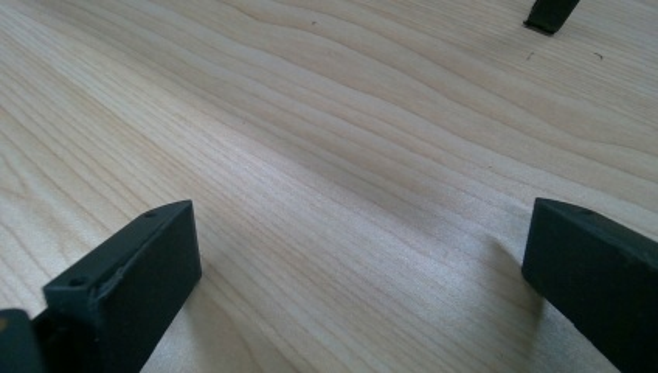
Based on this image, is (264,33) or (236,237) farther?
(264,33)

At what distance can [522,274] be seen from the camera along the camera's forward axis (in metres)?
0.088

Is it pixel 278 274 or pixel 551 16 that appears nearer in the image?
pixel 278 274

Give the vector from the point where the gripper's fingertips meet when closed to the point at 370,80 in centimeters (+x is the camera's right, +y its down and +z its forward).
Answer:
(0.6, -4.4, 0.5)

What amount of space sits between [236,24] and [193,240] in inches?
3.69

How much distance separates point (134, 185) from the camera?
99 millimetres

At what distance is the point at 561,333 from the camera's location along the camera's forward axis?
0.267ft

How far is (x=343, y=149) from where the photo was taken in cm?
10.5

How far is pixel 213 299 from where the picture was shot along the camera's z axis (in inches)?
3.35

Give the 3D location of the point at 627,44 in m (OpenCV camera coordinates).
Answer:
(0.112, -0.053, 0.126)

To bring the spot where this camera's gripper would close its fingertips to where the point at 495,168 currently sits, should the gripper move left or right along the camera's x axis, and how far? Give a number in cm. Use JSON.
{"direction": "right", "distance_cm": 4.2}

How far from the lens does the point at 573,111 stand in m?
0.112

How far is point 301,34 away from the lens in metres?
0.128

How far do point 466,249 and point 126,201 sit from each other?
0.317 feet

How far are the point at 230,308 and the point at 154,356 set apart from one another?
20mm

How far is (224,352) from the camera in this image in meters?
0.079

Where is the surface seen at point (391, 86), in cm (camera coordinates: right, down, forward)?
(2.2, -3.4, 11.6)

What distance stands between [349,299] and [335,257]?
0.011m

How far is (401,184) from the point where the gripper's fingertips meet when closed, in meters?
0.019

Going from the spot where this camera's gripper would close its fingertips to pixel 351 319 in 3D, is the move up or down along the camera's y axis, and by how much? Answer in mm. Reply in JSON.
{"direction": "down", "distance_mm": 26}

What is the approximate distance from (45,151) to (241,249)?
7.2cm

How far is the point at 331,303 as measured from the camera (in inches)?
3.33

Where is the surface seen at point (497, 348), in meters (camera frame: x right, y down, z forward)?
(0.040, 0.039, 0.080)

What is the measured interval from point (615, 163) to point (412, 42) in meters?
0.077
